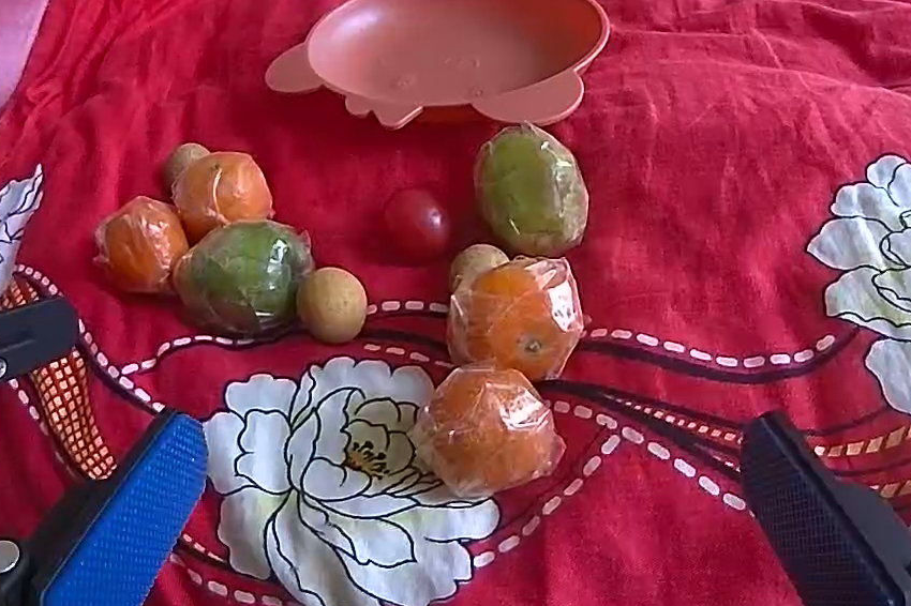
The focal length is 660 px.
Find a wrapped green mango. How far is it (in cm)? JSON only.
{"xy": [531, 191], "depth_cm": 23.4}
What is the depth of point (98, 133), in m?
0.311
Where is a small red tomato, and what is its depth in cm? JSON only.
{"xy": [418, 223], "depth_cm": 24.7}
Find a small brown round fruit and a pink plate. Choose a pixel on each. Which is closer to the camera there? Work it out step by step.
Small brown round fruit: at (334, 303), depth ≈ 22.7 cm
Pink plate: at (450, 43), depth ≈ 35.1 cm
Comparison: 22.7 < 35.1
Answer: small brown round fruit
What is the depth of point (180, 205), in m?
0.259
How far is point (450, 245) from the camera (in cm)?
25.2
